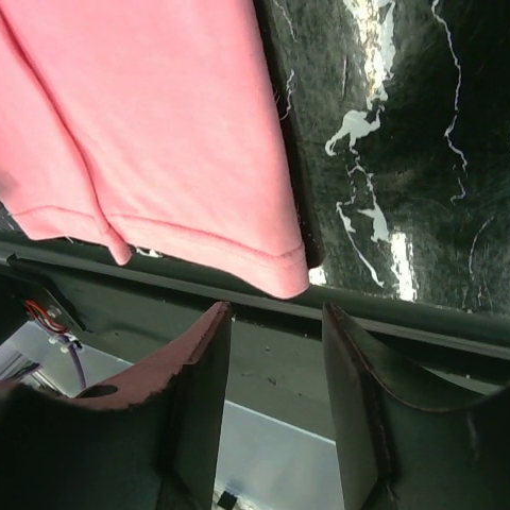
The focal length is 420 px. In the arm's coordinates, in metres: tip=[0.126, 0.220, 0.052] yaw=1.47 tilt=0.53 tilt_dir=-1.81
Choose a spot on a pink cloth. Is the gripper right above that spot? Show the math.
Pink cloth: pixel (117, 121)
Where the gripper would land: (326, 242)
Gap right in the picture ≈ -0.103 m
Gap up in the picture ≈ 0.032 m
Picture right, in the arm's axes = (cos(yaw), sin(yaw)) = (cos(1.47), sin(1.47)) = (0.101, 0.995)
Picture up, in the arm's axes = (-sin(yaw), cos(yaw)) = (-0.995, 0.101)
Move = gap right · picture right + gap up · picture up = -0.103 · (0.101, 0.995) + 0.032 · (-0.995, 0.101) = (-0.042, -0.099) m
Target = tip + move = (0.126, 0.220) + (-0.042, -0.099) = (0.084, 0.121) m
Distance to move = √((-0.042)² + (-0.099)²) = 0.108 m
Lined up (within 0.02 m)? 0.108 ≥ 0.02, so no
